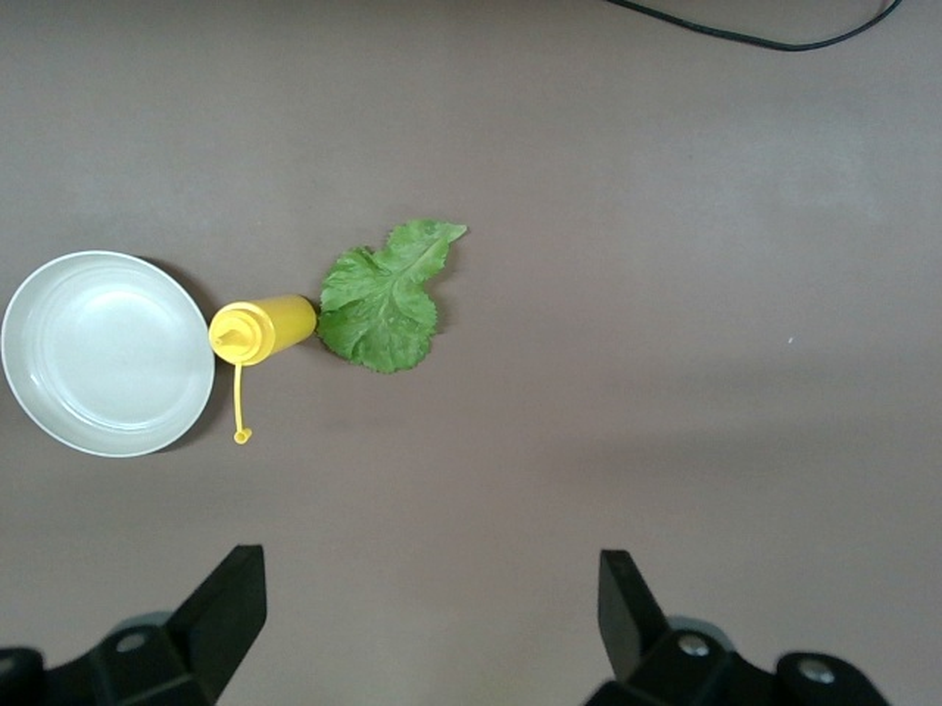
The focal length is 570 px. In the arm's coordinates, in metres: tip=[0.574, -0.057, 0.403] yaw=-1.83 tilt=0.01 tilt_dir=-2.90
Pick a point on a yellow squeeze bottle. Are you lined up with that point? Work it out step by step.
Yellow squeeze bottle: at (256, 330)
Where the gripper would land: (457, 363)
Gap right in the picture ~ -0.142 m
Gap up in the picture ~ 0.047 m
Picture right, in the arm's axes = (cos(yaw), sin(yaw)) = (cos(-1.83), sin(-1.83)) = (-0.256, -0.967)
Picture up, in the arm's axes = (-sin(yaw), cos(yaw)) = (0.967, -0.256)
Move = gap right * picture right + gap up * picture up = -0.142 * (-0.256, -0.967) + 0.047 * (0.967, -0.256) = (0.082, 0.125) m
New position = tip + move = (0.574, -0.057) + (0.082, 0.125) = (0.656, 0.068) m
Length of the move = sqrt(0.082**2 + 0.125**2) = 0.149 m
Lined up (within 0.02 m)? 0.149 >= 0.02, so no
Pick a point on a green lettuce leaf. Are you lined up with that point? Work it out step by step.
Green lettuce leaf: at (377, 312)
Where the gripper would land: (457, 363)
Gap right in the picture ~ -0.075 m
Gap up in the picture ~ 0.053 m
Picture right, in the arm's axes = (cos(yaw), sin(yaw)) = (cos(-1.83), sin(-1.83)) = (-0.256, -0.967)
Picture up, in the arm's axes = (-sin(yaw), cos(yaw)) = (0.967, -0.256)
Move = gap right * picture right + gap up * picture up = -0.075 * (-0.256, -0.967) + 0.053 * (0.967, -0.256) = (0.070, 0.059) m
New position = tip + move = (0.574, -0.057) + (0.070, 0.059) = (0.644, 0.002) m
Length of the move = sqrt(0.070**2 + 0.059**2) = 0.092 m
Lined up (within 0.02 m)? 0.092 >= 0.02, so no
